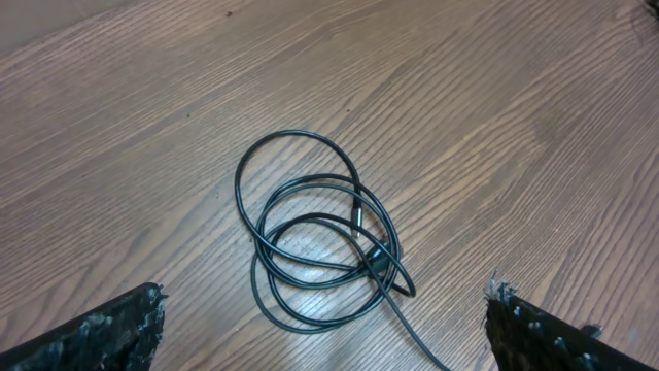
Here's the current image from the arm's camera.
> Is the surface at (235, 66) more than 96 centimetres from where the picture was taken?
no
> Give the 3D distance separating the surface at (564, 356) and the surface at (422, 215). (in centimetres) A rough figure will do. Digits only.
29
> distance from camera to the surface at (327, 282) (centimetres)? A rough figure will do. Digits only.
30
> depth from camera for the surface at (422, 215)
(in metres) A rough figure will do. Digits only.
0.35
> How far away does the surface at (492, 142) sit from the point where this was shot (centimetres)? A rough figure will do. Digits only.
39
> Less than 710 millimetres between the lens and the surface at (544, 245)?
yes
